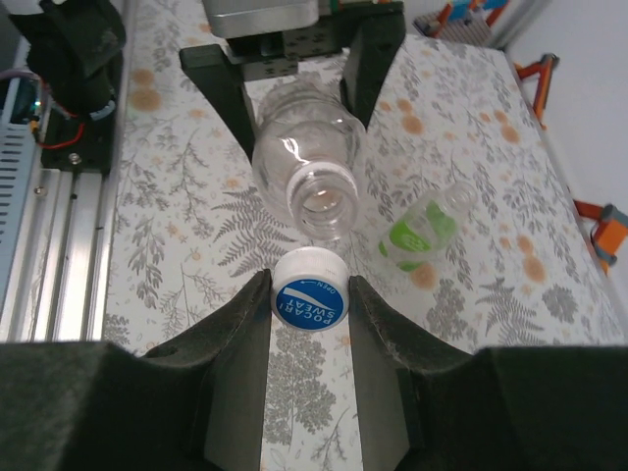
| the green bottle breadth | 5.6 cm |
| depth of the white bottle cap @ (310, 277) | 13.8 cm |
